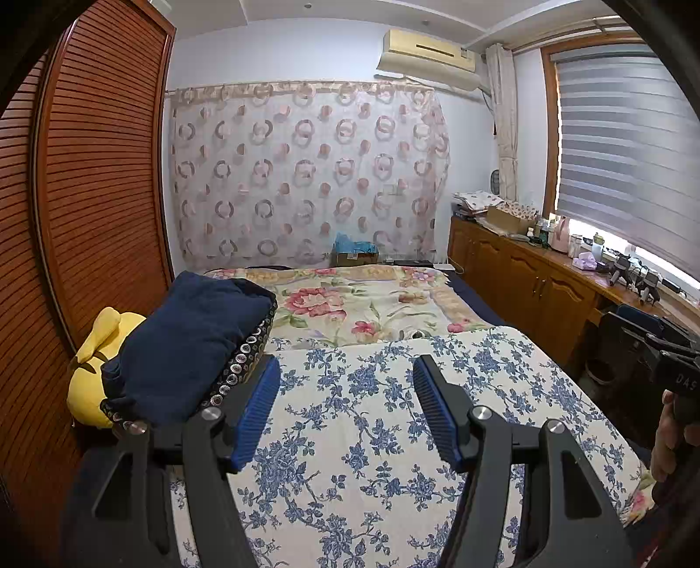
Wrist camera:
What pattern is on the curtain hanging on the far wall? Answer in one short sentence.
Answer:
It has a repeating pattern of rings and smaller round shapes.
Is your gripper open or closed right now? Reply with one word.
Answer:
Open
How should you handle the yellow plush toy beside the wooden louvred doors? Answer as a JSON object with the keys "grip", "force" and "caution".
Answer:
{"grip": "close around a thick part of its soft body", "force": "gentle to moderate", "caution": "move the dark blue bundle resting against it first if it is in the way"}
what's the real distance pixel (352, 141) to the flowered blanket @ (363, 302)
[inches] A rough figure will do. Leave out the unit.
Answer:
55
